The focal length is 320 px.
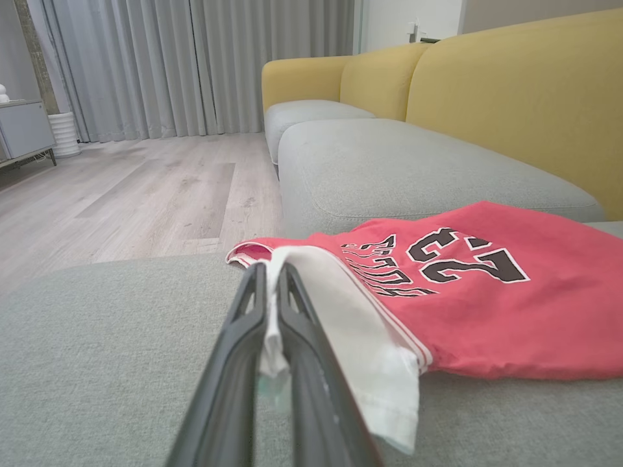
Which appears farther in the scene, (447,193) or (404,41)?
(404,41)

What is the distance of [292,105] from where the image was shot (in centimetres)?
222.1

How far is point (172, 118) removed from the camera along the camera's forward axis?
3237 mm

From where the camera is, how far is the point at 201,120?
3.30 m

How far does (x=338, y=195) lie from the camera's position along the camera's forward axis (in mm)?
608

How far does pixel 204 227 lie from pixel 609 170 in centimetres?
118.5

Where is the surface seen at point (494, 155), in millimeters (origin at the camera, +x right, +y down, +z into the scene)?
(442, -189, 835)

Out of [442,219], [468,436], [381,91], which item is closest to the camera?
[468,436]

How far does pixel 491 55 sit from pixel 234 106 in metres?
2.77

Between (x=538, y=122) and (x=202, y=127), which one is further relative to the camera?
(x=202, y=127)

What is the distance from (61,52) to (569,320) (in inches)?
160.67

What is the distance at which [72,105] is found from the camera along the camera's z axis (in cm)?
297.3

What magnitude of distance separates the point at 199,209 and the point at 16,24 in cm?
264.0

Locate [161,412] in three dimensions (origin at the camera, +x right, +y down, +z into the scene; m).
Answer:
(-0.086, 0.105, 0.169)

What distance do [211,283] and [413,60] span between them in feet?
5.15

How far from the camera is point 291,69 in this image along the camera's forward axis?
8.330ft

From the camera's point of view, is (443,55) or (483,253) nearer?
(483,253)

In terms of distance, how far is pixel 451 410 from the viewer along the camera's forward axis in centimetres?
17.8

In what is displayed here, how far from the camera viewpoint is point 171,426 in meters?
0.16

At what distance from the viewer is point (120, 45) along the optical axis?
9.458 ft

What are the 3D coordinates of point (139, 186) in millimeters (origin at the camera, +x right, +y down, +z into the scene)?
(-1015, -282, 1772)

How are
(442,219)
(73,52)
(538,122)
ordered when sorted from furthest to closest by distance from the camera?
1. (73,52)
2. (538,122)
3. (442,219)

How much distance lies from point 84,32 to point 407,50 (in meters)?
3.05
